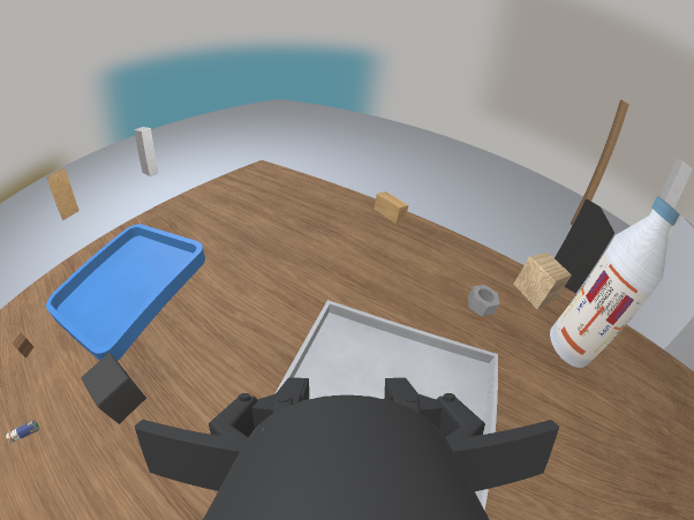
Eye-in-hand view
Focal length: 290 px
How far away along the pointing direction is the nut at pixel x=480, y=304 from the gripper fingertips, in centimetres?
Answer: 17.0 centimetres
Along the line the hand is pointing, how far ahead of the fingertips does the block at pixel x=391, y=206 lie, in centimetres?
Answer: 29.7 centimetres
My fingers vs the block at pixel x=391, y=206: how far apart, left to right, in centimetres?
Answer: 6.5 centimetres to the right
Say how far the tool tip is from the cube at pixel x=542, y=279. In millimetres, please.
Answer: 302 millimetres
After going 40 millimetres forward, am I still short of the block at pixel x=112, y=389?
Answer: No
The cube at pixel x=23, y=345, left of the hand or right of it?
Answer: Left
